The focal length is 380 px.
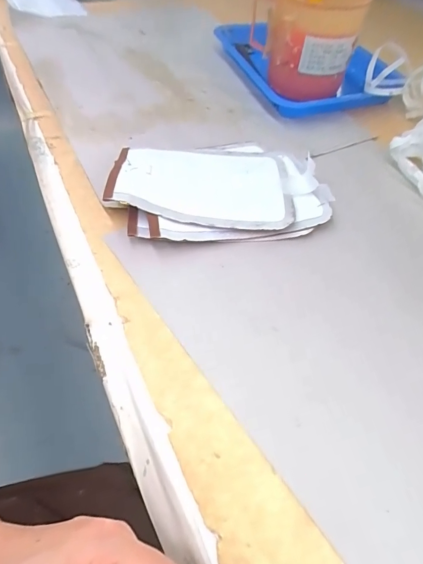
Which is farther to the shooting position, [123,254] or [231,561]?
[123,254]

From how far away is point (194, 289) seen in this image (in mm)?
333

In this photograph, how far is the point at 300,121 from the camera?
51.9 centimetres

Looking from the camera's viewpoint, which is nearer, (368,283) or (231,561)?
(231,561)

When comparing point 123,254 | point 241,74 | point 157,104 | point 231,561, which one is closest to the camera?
point 231,561

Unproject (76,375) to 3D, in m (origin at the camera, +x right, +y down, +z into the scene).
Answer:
(-0.637, 0.440, 1.801)

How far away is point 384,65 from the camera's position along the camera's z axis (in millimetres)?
486

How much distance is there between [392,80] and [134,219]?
16.24 inches

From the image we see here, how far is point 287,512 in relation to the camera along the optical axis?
0.235 metres

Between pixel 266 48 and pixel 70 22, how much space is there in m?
0.381

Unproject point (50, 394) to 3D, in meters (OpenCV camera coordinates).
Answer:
(-0.749, 0.523, 1.788)

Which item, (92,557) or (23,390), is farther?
(23,390)

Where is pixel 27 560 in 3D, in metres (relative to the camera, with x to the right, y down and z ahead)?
(-0.080, 0.121, 0.169)

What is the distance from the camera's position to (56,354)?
1.773 meters

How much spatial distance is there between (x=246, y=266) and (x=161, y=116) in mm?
286

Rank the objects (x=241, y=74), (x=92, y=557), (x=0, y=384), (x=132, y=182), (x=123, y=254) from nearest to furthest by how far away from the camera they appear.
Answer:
(x=92, y=557)
(x=123, y=254)
(x=132, y=182)
(x=241, y=74)
(x=0, y=384)

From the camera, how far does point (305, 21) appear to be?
17.77 inches

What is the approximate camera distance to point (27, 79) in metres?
0.533

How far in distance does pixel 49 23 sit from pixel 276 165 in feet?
1.705

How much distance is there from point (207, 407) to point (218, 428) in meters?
0.016

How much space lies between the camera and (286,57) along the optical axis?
492 millimetres

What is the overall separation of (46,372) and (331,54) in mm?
1738

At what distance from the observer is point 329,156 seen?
45.3 cm
